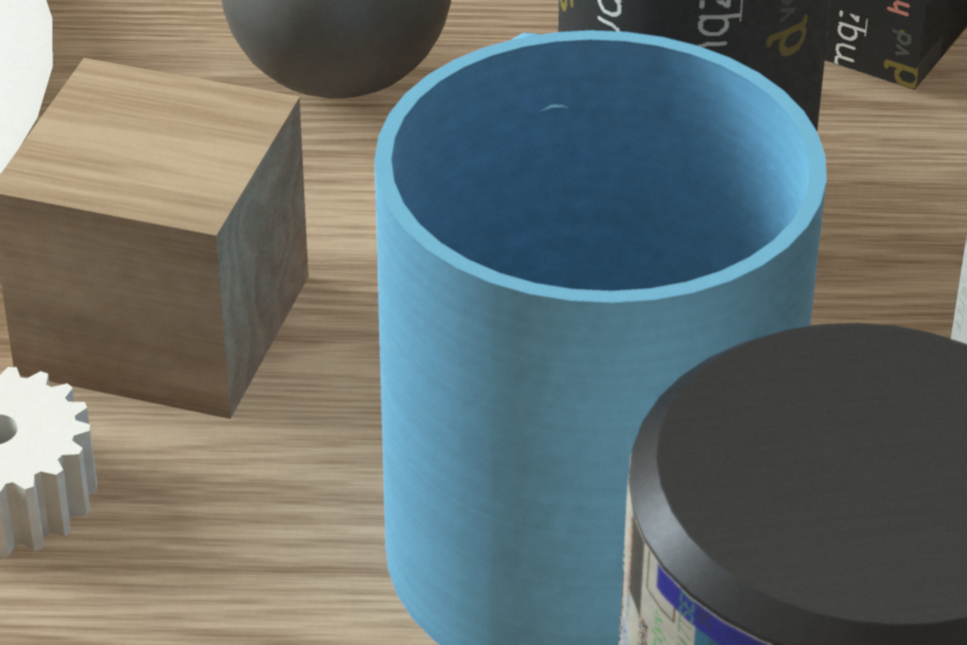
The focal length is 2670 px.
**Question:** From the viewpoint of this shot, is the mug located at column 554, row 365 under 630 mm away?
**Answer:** Yes

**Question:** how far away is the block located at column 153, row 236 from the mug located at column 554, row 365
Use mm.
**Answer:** 119

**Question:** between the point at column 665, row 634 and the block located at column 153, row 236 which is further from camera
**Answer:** block located at column 153, row 236

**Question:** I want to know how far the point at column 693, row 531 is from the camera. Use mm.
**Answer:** 392

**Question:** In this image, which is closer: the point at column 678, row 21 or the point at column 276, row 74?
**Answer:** point at column 678, row 21

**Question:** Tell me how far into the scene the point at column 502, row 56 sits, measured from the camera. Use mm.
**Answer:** 507

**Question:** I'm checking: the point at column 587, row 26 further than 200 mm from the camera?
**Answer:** Yes

